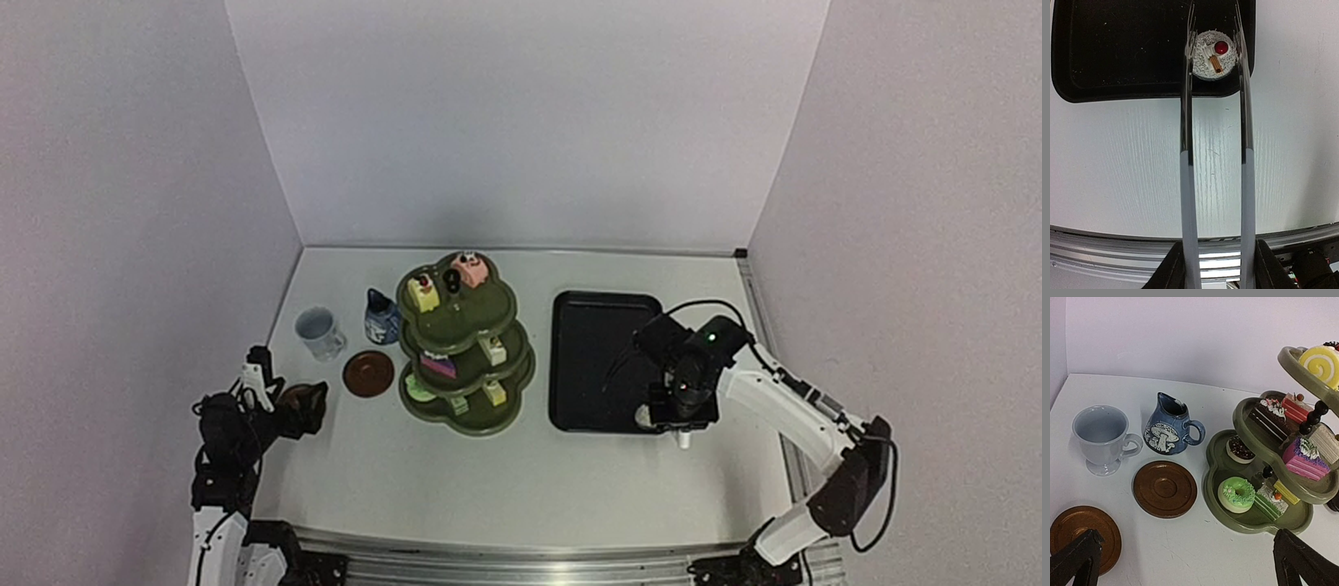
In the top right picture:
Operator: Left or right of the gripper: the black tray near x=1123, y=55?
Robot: left
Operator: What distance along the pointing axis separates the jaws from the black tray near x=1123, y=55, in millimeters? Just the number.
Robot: 174
